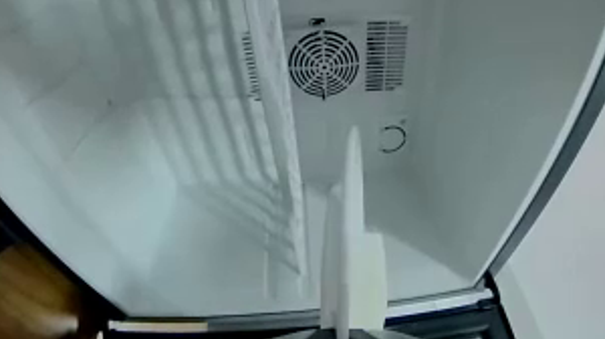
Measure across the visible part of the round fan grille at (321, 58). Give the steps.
Actual span ≈ 8.2 cm
Endpoints: (308, 32), (338, 92)
Span in the image = √((338 - 308)² + (92 - 32)²) = 67 px
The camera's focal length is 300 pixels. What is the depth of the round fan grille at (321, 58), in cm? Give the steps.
Depth = focal length × actual span / span in the image = 300 × 8.2 / 67 = 36.7 cm
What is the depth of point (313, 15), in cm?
31.4
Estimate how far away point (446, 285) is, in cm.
34.5
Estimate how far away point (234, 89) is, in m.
0.359
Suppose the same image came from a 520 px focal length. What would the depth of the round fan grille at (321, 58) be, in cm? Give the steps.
Depth = focal length × actual span / span in the image = 520 × 8.2 / 67 = 63.6 cm
